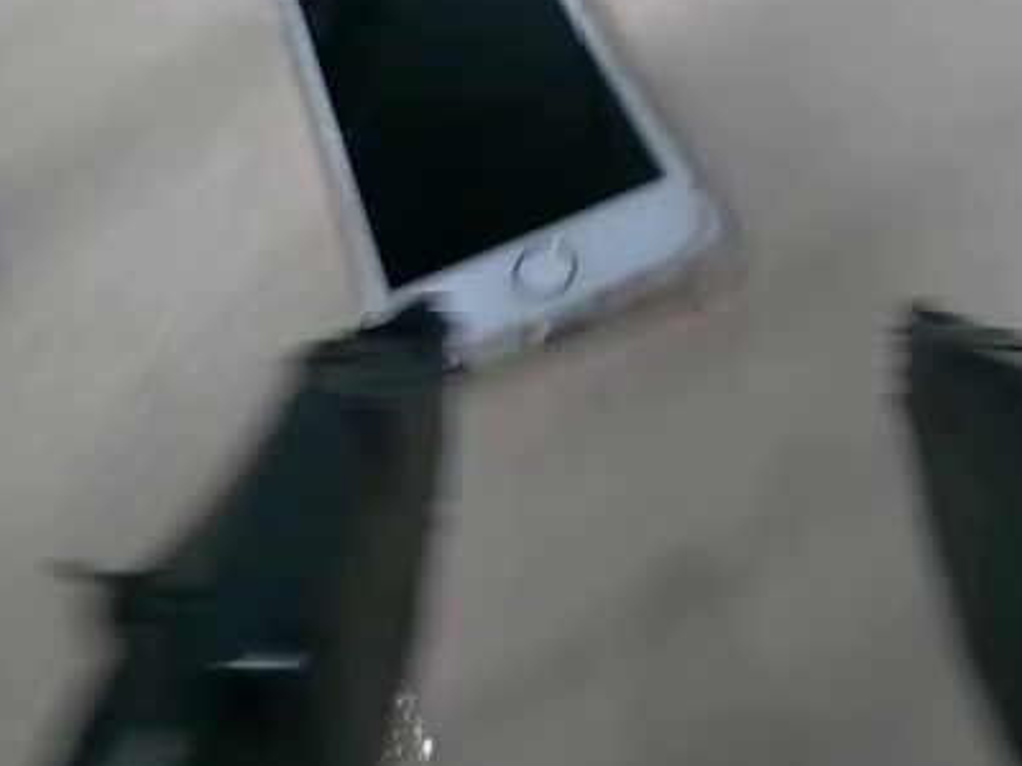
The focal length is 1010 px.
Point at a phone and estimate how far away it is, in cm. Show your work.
Position in the image: (514, 187)
Edges: (333, 173), (612, 60)
Apparent size = sqrt((612 - 333)**2 + (173 - 60)**2) = 301 px
Actual size ~ 5.6 cm
Depth = focal length * actual size / apparent size = 1010 * 5.6 / 301 = 18.8 cm
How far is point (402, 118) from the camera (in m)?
0.191
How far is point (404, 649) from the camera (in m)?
0.082
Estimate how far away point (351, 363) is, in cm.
8.3
